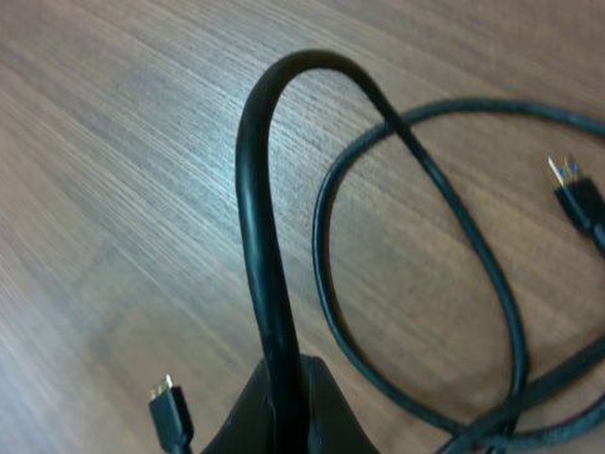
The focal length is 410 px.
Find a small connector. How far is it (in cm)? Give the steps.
Position in the image: (577, 193)
Edge pixels: (560, 164), (595, 224)
Size in the image = √((595 - 560)² + (224 - 164)²) = 69 px
True size ≈ 2.9 cm
Distance = focal length × true size / size in the image = 410 × 2.9 / 69 = 17.2 cm
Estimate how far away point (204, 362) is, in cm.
20.7
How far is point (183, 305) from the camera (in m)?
0.217
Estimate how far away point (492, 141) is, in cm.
18.7
